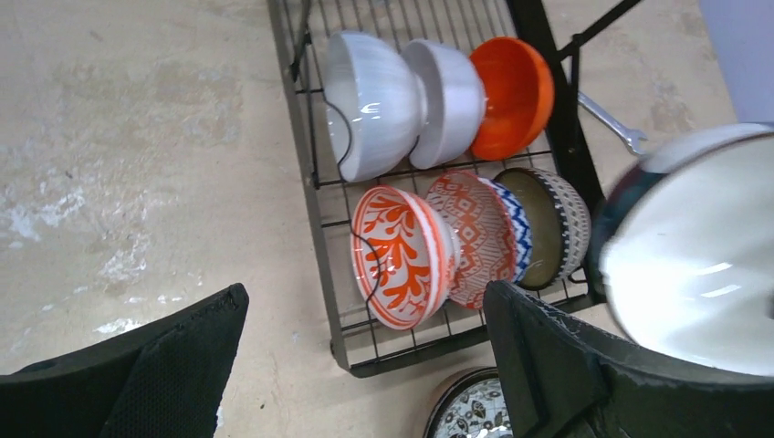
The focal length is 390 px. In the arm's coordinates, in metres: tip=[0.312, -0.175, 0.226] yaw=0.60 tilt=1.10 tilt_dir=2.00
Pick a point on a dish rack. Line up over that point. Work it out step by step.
Dish rack: at (371, 350)
Where the gripper would land: (307, 305)
Gap right in the image ≈ 0.061 m
Gap up in the image ≈ -0.040 m
Image right, in the arm's axes = (cos(yaw), sin(yaw)) = (cos(0.60), sin(0.60)) = (0.825, 0.565)
Image up, in the arm's axes = (-sin(yaw), cos(yaw)) = (-0.565, 0.825)
Move = gap right · image right + gap up · image up = 0.061 · (0.825, 0.565) + (-0.040) · (-0.565, 0.825) = (0.073, 0.001) m
Goal = tip + move = (0.312, -0.175) + (0.073, 0.001) = (0.385, -0.174) m
Length of the move = √(0.073² + 0.001²) = 0.073 m
Lined up already (within 0.02 m)? 0.073 ≥ 0.02, so no
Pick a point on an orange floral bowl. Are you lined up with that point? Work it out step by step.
Orange floral bowl: at (407, 260)
Where the gripper would land: (307, 305)
Gap right in the image ≈ 0.084 m
Gap up in the image ≈ 0.039 m
Image right, in the arm's axes = (cos(yaw), sin(yaw)) = (cos(0.60), sin(0.60)) = (0.825, 0.565)
Image up, in the arm's axes = (-sin(yaw), cos(yaw)) = (-0.565, 0.825)
Move = gap right · image right + gap up · image up = 0.084 · (0.825, 0.565) + 0.039 · (-0.565, 0.825) = (0.047, 0.080) m
Goal = tip + move = (0.312, -0.175) + (0.047, 0.080) = (0.359, -0.095) m
Length of the move = √(0.047² + 0.080²) = 0.093 m
Lined up (within 0.02 m)? 0.093 ≥ 0.02, so no
